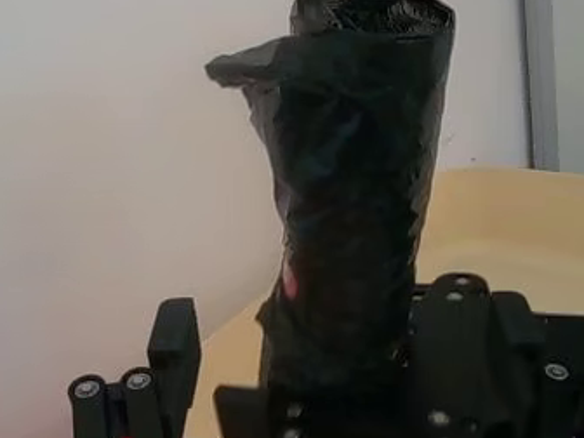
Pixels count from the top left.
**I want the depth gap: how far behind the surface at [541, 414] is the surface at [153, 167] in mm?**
284 mm

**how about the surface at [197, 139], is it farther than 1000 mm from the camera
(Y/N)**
N

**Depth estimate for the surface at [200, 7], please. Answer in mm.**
432 mm

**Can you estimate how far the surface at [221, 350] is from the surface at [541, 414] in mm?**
311 mm

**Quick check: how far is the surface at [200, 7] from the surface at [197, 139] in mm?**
82 mm

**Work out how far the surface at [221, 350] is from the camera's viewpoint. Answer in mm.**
430 mm

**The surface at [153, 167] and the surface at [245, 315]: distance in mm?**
111 mm

